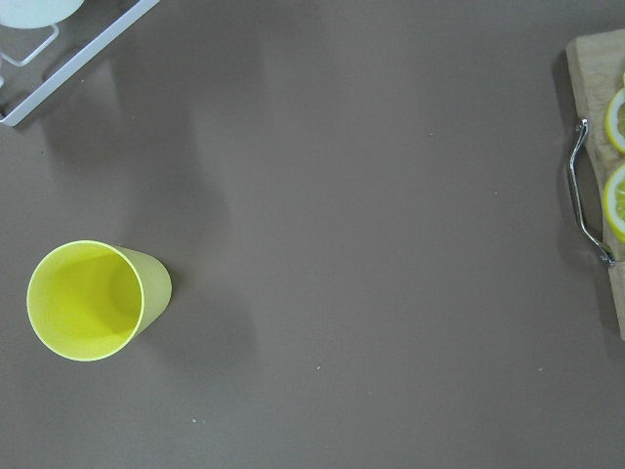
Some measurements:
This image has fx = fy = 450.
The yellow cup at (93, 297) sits 14 inches from the camera.
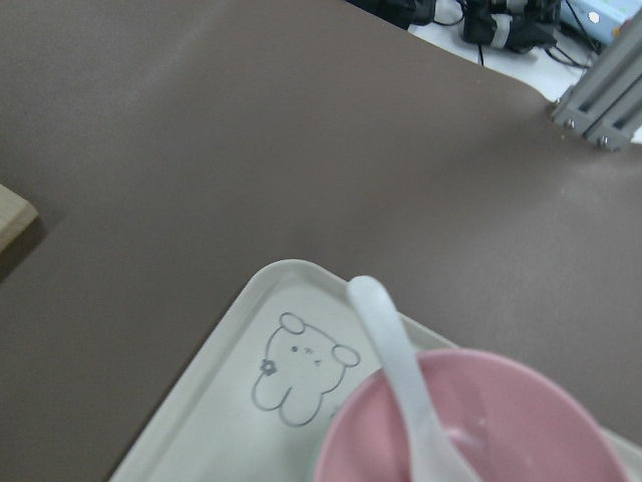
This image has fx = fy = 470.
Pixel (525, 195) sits 15 inches from the camera.
